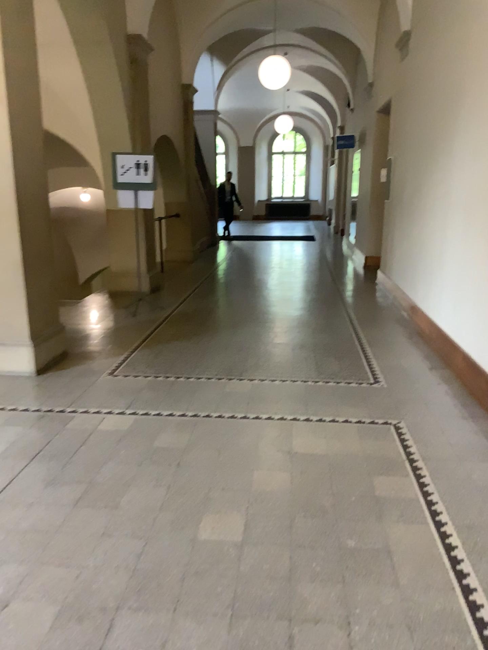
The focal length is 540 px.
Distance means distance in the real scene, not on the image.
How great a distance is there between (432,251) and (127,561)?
3752mm

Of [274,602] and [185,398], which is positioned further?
[185,398]

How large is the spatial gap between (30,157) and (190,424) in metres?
2.39

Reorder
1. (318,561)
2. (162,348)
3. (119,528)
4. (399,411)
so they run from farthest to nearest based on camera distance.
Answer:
(162,348), (399,411), (119,528), (318,561)

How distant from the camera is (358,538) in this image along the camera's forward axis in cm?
230

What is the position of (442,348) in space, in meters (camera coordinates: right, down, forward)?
(1.63, 0.25, 4.45)

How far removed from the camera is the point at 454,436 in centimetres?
322

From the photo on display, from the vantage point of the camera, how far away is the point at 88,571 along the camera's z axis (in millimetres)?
2086

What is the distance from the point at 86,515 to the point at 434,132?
4222 millimetres

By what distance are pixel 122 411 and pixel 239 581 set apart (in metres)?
1.82

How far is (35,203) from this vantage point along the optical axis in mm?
4309

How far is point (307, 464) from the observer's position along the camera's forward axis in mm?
2926

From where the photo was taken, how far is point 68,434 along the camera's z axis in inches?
129

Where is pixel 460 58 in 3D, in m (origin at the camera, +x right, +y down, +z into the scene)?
(1.67, -2.00, 4.18)

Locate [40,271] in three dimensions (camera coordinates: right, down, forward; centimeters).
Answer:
(-167, -38, 449)

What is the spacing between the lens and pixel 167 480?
276cm

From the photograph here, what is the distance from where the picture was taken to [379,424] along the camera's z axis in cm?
346

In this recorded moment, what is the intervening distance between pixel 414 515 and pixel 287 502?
58cm

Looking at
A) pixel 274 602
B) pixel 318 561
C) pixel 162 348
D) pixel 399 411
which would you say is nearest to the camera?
pixel 274 602

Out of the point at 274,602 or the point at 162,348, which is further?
the point at 162,348

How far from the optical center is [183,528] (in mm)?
2367

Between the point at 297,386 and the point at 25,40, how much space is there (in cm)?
334
